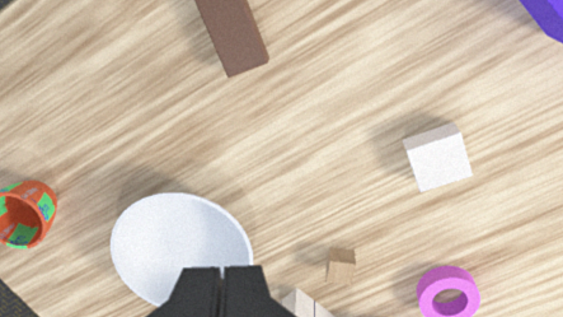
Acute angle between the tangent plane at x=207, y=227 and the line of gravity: 90 deg
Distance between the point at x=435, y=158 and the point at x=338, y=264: 12.2 cm
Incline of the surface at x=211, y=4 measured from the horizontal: 0 deg
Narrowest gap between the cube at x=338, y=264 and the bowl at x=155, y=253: 6.6 cm
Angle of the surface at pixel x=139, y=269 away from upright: 36 deg
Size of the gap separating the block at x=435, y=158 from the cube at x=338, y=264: 8.4 cm
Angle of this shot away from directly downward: 24 deg
